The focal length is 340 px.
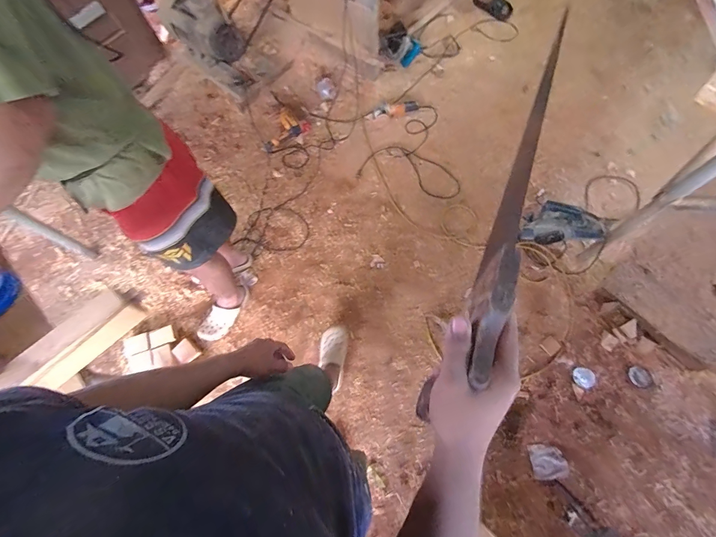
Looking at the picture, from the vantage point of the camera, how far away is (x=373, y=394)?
1415mm

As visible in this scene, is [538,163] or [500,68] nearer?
[538,163]

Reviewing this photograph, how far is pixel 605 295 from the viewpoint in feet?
4.865

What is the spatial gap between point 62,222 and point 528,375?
248.6 cm

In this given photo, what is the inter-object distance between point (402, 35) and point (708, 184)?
1668mm

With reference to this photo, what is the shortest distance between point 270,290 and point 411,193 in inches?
34.29

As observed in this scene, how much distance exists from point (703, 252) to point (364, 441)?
173.9 centimetres

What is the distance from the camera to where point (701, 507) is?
122.9 centimetres

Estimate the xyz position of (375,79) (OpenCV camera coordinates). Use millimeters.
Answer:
(101, -1109, 1980)

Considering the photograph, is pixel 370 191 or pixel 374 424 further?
pixel 370 191

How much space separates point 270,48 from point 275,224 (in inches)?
44.97

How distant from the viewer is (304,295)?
1.579 m

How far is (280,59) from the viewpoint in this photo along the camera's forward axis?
6.641ft

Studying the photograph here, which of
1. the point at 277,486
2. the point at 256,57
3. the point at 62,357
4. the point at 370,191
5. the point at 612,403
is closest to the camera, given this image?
the point at 277,486

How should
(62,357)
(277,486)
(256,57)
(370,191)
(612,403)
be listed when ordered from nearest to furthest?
(277,486) → (62,357) → (612,403) → (370,191) → (256,57)

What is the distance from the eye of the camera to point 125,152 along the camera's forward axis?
70.3 centimetres

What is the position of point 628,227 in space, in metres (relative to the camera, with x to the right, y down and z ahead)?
(1.001, -0.150, 1.248)

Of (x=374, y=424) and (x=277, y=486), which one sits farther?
(x=374, y=424)

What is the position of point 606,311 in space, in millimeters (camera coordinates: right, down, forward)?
(1081, 187, 1465)

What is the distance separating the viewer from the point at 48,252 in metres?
1.723

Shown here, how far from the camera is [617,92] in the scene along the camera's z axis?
2.002m

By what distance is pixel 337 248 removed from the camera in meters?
1.661

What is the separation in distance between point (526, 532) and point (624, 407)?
0.620m
